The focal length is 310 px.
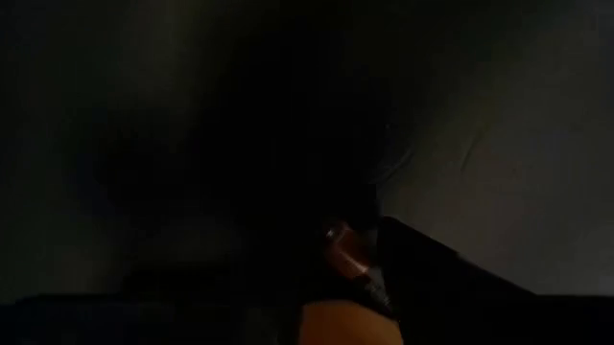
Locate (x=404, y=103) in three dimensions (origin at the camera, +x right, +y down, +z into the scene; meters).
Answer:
(0.028, -0.021, 0.094)

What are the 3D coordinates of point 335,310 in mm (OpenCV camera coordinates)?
(9, 49, 111)

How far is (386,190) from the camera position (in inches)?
4.15

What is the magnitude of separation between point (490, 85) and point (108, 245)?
12.7cm

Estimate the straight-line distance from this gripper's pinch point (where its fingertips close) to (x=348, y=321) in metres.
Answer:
0.04

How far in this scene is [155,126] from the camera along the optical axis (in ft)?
0.27

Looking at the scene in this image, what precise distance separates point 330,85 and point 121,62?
0.173 feet

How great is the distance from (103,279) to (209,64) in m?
0.07

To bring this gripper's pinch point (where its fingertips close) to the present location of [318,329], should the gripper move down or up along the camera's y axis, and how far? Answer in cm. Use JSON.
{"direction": "down", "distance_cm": 3.6}

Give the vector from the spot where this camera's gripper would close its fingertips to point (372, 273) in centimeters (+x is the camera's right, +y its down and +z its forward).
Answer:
(1.1, 1.6, 0.1)

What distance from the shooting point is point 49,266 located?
0.304ft

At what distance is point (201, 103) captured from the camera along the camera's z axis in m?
0.08

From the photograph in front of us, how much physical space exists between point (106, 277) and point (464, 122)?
4.86 inches

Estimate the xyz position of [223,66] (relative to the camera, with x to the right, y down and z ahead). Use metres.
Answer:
(-0.022, -0.027, 0.080)

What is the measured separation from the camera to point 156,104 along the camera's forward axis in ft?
0.27

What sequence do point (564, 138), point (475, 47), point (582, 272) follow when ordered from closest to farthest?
1. point (475, 47)
2. point (564, 138)
3. point (582, 272)

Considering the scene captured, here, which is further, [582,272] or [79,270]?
[582,272]

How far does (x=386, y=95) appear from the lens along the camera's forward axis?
3.62 inches

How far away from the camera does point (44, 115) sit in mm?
77

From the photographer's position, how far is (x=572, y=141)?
11.3 centimetres

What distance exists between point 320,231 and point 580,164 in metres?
0.10

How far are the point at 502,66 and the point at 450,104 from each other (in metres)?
0.02

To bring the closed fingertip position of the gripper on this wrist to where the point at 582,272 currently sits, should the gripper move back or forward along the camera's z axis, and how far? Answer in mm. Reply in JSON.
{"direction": "forward", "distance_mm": 37}

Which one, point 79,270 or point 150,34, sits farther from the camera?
point 79,270

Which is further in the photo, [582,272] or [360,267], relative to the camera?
[582,272]

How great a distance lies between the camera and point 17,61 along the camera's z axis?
71mm

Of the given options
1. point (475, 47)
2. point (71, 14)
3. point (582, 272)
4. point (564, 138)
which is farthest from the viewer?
point (582, 272)
